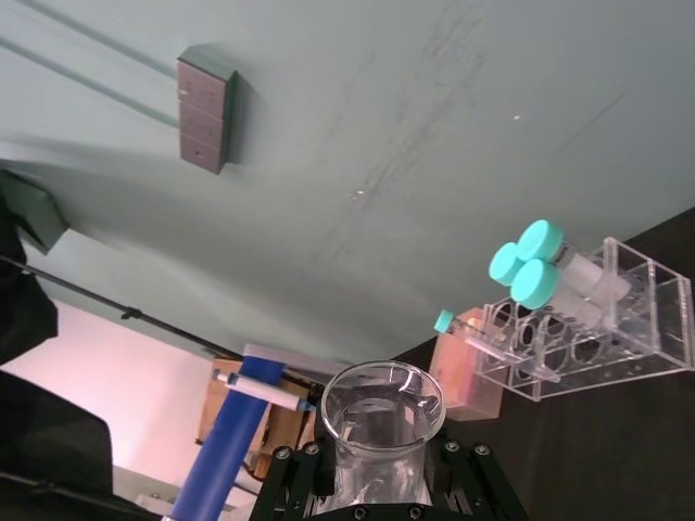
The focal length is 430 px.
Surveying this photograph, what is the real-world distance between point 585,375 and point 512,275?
0.397ft

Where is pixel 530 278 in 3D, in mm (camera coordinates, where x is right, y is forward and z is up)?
(129, 300, -12)

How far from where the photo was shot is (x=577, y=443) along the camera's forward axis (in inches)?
14.05

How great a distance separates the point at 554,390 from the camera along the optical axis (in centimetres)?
40.0

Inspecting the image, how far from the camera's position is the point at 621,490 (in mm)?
311

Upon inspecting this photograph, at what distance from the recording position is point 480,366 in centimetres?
46.8

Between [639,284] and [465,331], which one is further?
[465,331]

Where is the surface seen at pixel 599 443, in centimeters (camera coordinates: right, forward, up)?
(20.2, 33.9, -14.6)

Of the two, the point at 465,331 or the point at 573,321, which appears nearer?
the point at 573,321

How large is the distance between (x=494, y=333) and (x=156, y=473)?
1.65 m

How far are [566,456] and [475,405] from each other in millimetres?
108

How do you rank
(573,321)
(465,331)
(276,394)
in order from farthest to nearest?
(276,394) > (465,331) > (573,321)

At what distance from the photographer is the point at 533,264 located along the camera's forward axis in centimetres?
30.3

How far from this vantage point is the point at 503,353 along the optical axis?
39.5cm

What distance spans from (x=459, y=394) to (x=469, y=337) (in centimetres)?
9.1

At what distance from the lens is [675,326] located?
31.4 cm

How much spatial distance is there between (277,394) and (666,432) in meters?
0.51

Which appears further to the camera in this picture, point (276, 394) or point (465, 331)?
point (276, 394)

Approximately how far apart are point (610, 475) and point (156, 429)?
5.607 ft

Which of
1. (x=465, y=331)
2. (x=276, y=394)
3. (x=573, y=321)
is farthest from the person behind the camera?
(x=276, y=394)

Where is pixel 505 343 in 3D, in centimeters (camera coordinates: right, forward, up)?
(15.0, 40.3, -7.8)

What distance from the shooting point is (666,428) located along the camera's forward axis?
300 millimetres

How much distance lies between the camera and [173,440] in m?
1.66
